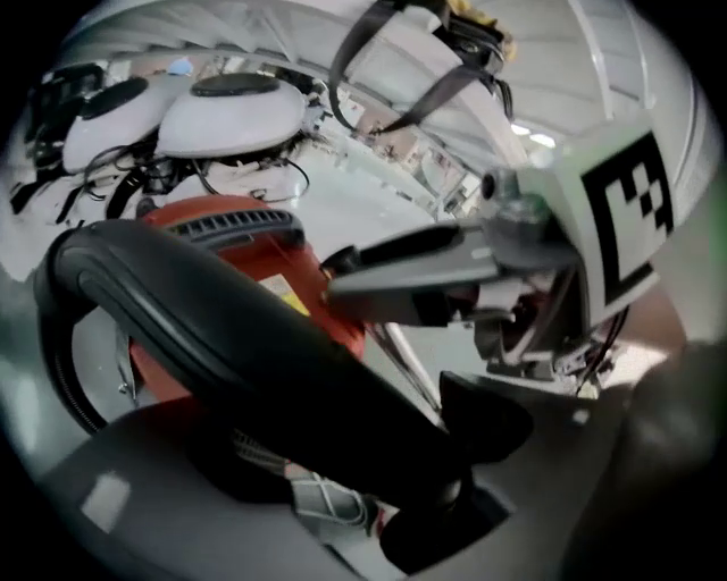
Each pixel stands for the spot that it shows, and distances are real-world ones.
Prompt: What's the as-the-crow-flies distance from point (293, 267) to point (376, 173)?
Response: 92.8 cm

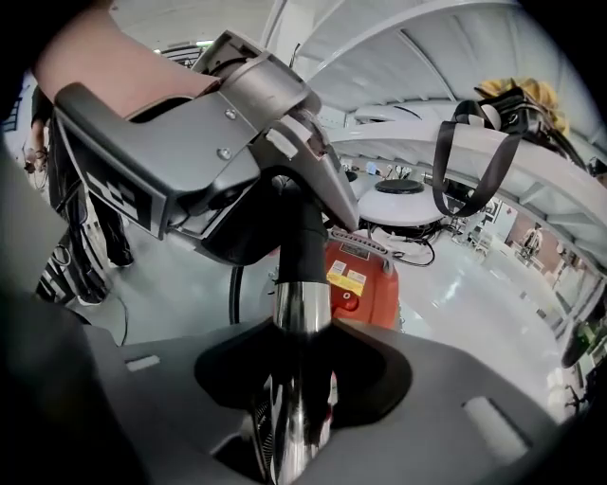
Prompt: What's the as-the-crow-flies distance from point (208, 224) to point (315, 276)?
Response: 8.7 cm

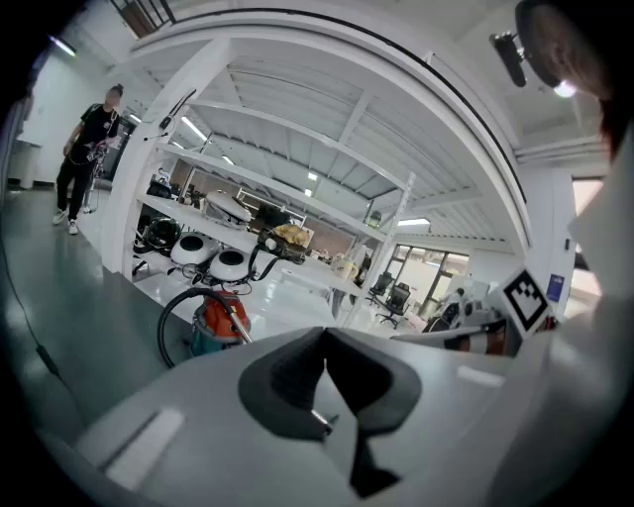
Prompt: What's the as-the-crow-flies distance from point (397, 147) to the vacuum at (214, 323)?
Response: 277.2 cm

